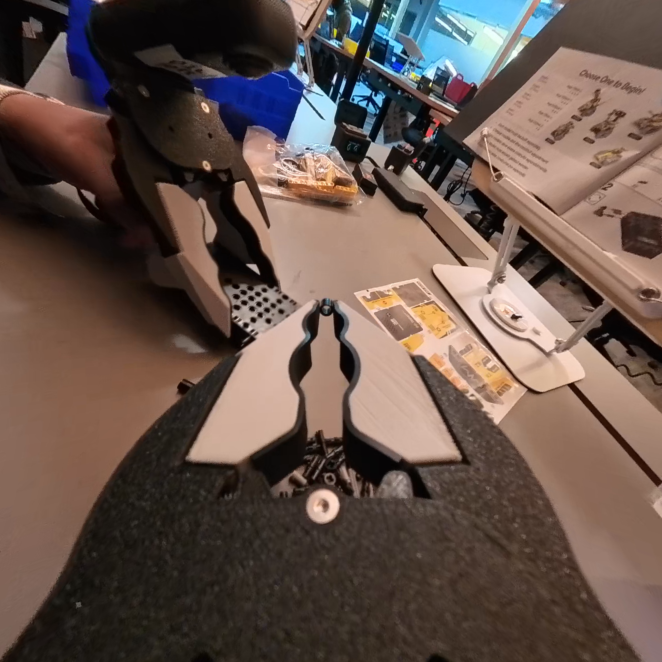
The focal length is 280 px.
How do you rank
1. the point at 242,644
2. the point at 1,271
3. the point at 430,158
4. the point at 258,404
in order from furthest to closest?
the point at 430,158 > the point at 1,271 > the point at 258,404 > the point at 242,644

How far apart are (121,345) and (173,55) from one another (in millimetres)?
167

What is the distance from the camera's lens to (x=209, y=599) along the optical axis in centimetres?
4.1

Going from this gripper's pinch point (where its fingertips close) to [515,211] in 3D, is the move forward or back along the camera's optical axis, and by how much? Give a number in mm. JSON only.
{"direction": "forward", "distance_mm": 161}

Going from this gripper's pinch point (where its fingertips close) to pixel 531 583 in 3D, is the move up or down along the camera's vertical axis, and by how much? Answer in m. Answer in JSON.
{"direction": "down", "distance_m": 0.054}

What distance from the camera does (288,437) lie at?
69 mm

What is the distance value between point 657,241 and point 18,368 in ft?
1.509

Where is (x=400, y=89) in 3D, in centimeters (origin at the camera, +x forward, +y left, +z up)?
(239.2, -59.5, 208.3)

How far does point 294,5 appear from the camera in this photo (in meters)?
1.007

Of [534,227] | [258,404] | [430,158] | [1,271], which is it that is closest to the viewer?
[258,404]

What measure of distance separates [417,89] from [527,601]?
2.850m

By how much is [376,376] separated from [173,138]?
18.7 cm

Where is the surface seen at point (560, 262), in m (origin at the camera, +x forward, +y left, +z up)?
(1.676, -1.382, 0.413)

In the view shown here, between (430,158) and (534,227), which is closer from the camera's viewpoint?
(534,227)

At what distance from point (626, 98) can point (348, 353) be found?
39.6 cm

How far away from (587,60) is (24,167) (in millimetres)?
537

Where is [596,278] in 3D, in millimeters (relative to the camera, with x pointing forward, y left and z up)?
(254, -243, 48)

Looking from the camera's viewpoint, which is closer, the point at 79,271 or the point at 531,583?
the point at 531,583

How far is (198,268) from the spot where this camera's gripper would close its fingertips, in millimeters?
90

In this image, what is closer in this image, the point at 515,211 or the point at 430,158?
the point at 515,211

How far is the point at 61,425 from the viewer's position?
5.78 inches

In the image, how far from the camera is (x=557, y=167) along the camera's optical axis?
29.2 centimetres

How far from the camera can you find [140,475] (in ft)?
0.199

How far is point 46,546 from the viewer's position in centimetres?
11.9

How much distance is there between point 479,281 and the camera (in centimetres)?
45.9

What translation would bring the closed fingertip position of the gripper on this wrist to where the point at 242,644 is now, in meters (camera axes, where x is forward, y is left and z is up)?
(-0.115, 0.012, -0.057)

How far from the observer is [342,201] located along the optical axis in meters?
0.444
